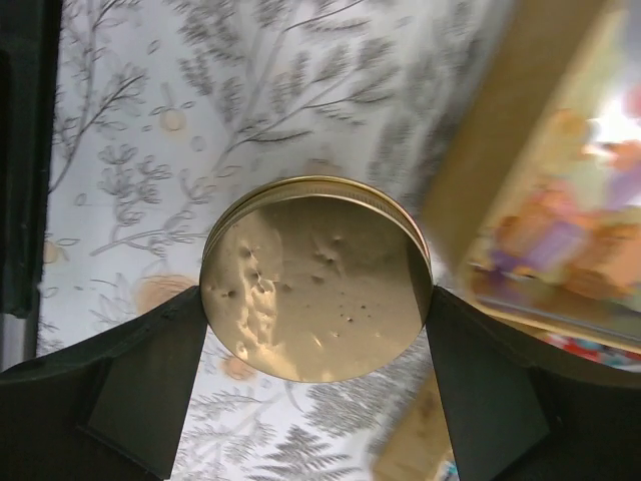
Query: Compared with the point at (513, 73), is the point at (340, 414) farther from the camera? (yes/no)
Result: yes
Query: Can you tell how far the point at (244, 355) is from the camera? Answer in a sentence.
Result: The point at (244, 355) sits 148 mm from the camera.
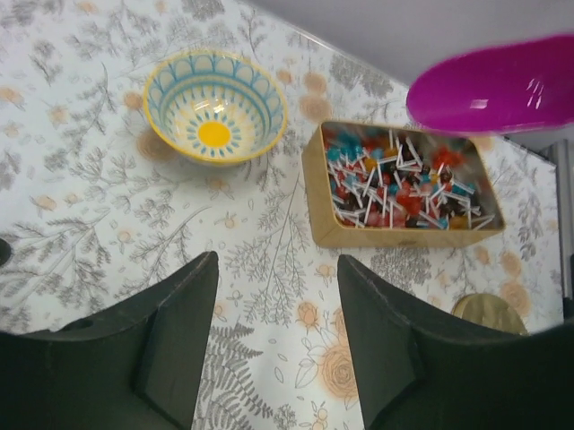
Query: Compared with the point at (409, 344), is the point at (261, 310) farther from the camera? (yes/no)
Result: yes
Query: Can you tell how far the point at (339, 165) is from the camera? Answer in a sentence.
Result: The point at (339, 165) sits 357 mm from the camera.
